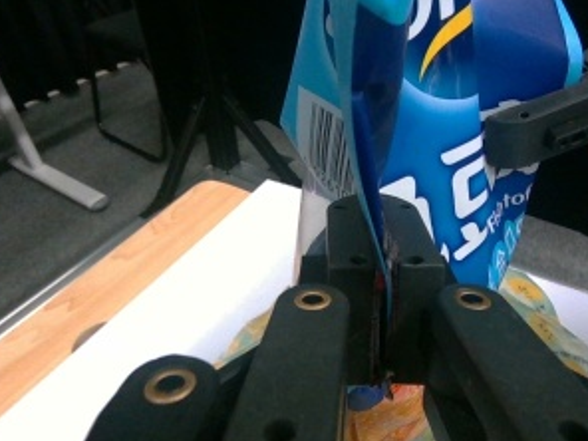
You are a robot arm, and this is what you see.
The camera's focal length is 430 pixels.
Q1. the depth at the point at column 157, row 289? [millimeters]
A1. About 425 millimeters

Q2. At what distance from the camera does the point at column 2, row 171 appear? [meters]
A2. About 1.700 meters

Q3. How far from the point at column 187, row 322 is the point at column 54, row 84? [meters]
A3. About 2.161 meters

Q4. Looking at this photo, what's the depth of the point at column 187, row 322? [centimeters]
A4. About 39.6 centimeters

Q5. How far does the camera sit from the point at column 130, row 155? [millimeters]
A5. About 1753 millimeters

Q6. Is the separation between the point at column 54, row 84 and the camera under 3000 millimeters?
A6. Yes

